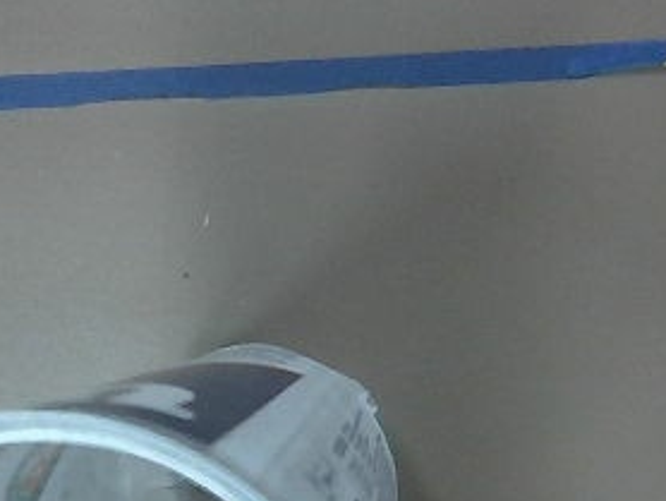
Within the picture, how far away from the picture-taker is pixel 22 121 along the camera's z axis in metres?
0.337

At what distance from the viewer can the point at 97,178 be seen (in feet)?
1.100

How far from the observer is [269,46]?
1.096 feet

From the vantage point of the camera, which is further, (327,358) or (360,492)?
(327,358)

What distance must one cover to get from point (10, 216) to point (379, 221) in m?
0.109

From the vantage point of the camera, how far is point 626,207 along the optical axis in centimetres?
32.8

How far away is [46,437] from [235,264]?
14.9 cm

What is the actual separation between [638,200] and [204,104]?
13.0 centimetres

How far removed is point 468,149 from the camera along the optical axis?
33.1cm

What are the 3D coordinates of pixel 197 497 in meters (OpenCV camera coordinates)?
(-0.040, 0.074, 0.331)

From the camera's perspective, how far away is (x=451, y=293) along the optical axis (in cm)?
33.0

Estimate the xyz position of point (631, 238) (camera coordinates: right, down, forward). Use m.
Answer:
(0.087, -0.003, 0.328)

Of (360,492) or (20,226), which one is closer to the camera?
(360,492)

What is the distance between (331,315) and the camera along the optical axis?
13.05 inches

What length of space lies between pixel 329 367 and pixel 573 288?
0.248 feet

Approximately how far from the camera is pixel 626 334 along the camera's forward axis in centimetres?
32.7

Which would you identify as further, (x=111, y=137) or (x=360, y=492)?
(x=111, y=137)

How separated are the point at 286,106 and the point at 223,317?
0.211ft

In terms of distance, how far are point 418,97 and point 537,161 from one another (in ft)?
0.130

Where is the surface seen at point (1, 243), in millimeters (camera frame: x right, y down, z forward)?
(-98, -2, 336)

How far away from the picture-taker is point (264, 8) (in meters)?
0.334
